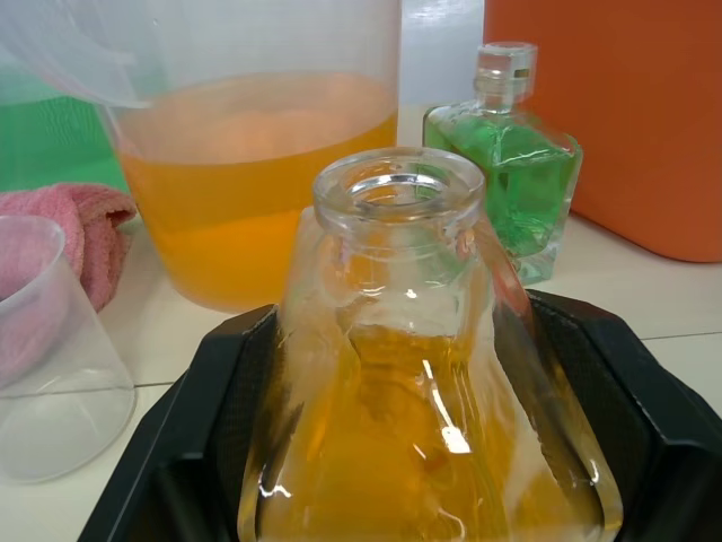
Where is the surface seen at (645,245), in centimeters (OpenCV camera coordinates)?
(18.7, -1.6, 28.7)

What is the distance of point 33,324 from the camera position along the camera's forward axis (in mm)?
164

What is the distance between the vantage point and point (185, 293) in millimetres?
268

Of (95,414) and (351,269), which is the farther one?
(95,414)

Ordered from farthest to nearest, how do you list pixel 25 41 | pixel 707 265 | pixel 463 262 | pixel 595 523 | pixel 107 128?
1. pixel 707 265
2. pixel 107 128
3. pixel 25 41
4. pixel 463 262
5. pixel 595 523

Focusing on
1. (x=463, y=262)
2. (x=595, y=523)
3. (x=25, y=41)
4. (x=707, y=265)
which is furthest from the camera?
(x=707, y=265)

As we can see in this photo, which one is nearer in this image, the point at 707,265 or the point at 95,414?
the point at 95,414

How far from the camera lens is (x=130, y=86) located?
187 mm

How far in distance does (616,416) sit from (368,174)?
6.4cm

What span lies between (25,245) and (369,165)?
0.18 meters

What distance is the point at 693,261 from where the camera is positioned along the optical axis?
277 mm

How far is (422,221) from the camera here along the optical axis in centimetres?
8.5

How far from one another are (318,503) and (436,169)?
67mm

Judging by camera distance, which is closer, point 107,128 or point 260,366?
point 260,366

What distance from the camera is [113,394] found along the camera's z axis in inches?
7.73

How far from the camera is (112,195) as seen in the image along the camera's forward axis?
0.28 metres

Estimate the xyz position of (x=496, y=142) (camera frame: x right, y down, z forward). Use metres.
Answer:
(0.072, -0.067, 0.234)

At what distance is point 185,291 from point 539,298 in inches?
8.96

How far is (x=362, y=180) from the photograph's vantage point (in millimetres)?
96

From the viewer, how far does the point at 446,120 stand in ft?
0.86

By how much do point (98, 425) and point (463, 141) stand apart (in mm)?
224

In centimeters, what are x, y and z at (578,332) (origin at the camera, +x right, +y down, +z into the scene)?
(3.7, 1.1, 7.4)

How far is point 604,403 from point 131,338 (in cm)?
24.8
